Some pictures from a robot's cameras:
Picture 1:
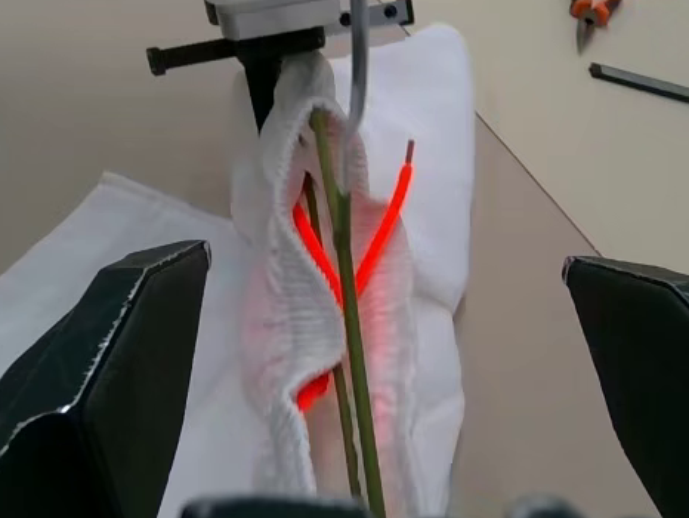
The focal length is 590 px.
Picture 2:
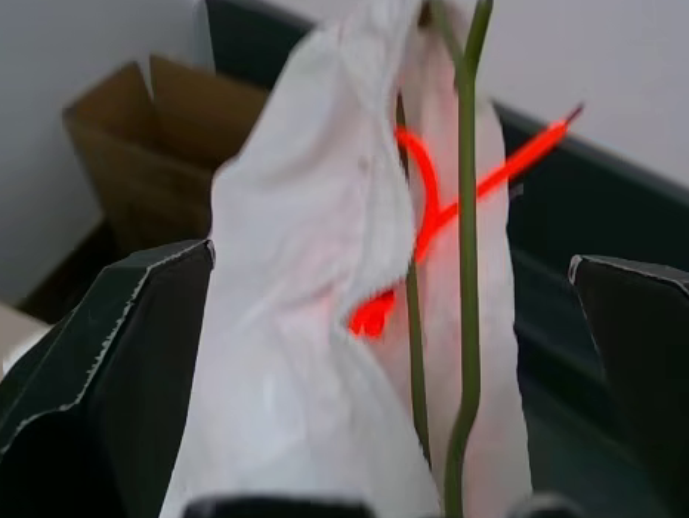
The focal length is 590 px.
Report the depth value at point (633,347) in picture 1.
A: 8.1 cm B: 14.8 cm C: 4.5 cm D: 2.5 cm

A

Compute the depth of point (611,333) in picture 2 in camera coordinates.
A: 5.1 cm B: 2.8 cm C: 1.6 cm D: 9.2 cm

D

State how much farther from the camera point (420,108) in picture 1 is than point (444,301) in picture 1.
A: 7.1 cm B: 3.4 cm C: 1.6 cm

A

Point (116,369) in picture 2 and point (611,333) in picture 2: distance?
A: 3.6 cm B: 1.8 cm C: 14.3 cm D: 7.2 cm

D

